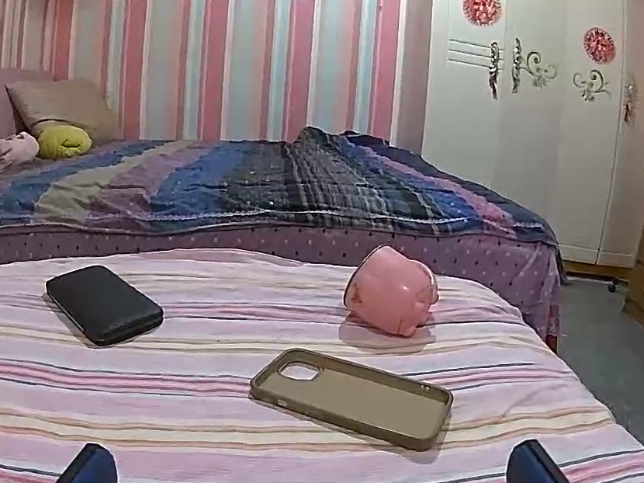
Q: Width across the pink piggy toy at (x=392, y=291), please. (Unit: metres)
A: 0.082 metres
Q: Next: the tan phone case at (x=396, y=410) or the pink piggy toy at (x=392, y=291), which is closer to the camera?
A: The tan phone case
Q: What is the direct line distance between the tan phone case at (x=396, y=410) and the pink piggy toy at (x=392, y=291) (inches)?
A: 5.5 inches
